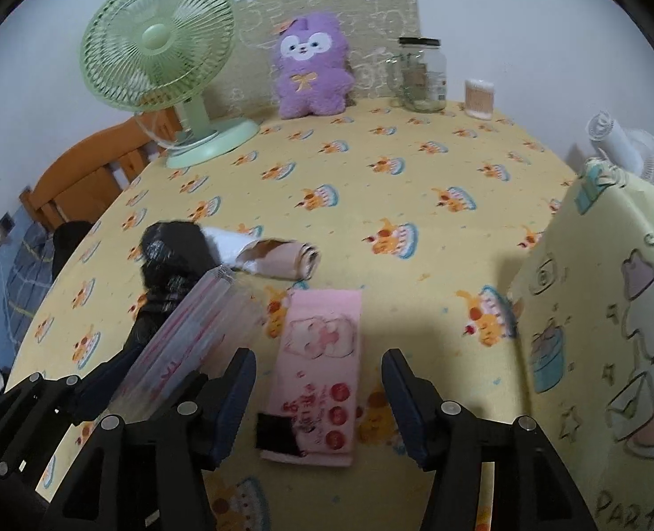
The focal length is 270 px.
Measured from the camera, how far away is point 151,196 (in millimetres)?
316

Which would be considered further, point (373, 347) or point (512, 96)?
point (512, 96)

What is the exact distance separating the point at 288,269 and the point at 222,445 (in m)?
0.112

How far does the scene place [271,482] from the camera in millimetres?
91

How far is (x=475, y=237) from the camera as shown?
0.583 feet

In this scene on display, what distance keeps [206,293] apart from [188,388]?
0.048 meters

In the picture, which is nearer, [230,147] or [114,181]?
[230,147]

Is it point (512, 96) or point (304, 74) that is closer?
point (304, 74)

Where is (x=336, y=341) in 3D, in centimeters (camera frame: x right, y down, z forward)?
(0.5, 3.9, 13.9)

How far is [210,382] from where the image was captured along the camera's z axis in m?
0.084

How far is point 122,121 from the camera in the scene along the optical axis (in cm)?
49.2

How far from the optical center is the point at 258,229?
0.709ft

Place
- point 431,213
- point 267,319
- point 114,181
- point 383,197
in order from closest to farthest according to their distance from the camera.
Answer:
point 267,319 → point 431,213 → point 383,197 → point 114,181

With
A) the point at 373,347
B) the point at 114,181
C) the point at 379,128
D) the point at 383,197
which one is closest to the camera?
the point at 373,347

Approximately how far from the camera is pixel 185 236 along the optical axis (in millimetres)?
151

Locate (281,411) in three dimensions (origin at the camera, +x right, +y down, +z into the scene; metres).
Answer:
(-0.021, 0.069, 0.115)

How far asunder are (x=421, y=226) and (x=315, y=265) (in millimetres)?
83

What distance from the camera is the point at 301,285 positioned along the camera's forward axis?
0.168m

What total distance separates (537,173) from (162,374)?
15.31 inches

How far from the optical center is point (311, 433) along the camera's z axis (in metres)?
0.107

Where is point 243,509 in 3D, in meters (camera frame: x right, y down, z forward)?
(-0.036, 0.107, 0.081)

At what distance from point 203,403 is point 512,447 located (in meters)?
0.096

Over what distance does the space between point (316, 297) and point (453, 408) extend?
10.5 centimetres
